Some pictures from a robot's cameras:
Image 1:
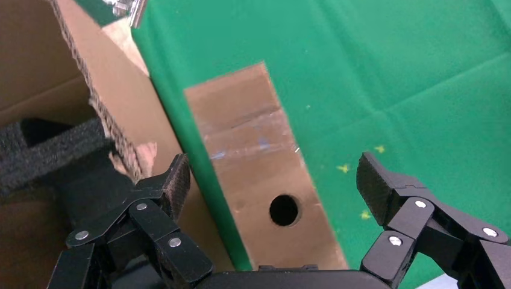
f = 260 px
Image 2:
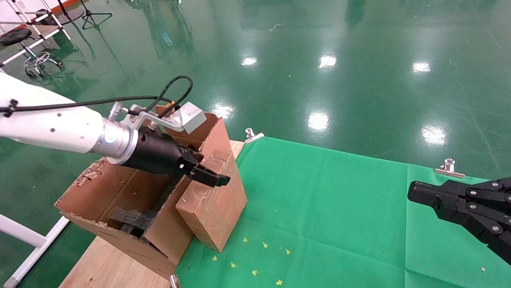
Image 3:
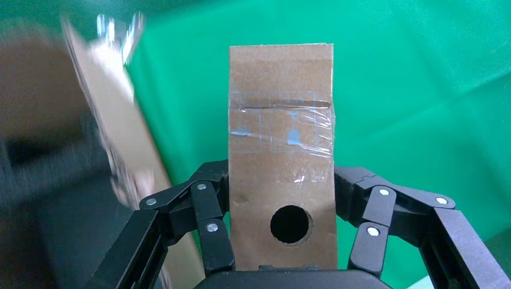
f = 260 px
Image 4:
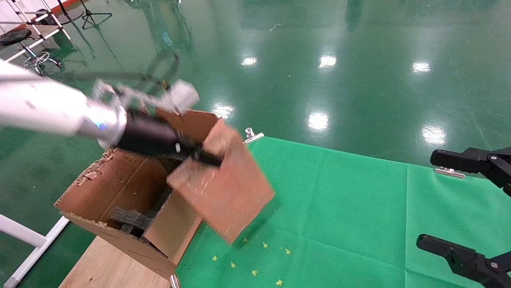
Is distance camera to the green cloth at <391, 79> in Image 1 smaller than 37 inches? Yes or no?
Yes
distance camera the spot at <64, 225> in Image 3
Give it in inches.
15 inches
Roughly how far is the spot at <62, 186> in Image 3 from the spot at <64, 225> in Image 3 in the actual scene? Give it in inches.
2 inches
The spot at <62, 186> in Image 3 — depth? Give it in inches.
15 inches
